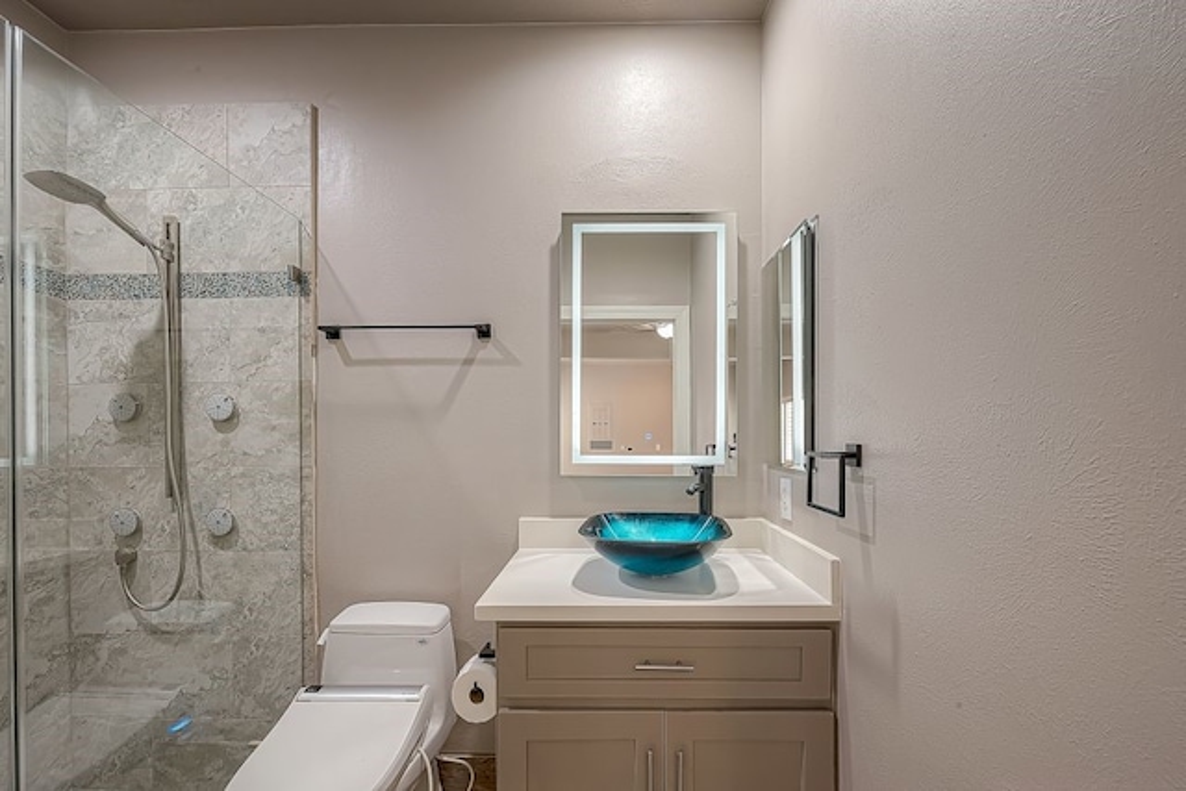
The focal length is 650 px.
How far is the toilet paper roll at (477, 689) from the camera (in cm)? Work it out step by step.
Opposite edges: (474, 655), (474, 724)
Actual span ≈ 16.6 cm
Span in pixels = 724 - 655 = 69 px
Distance from the camera = focal length * actual span / span in pixels = 650 * 16.6 / 69 = 156.4 cm
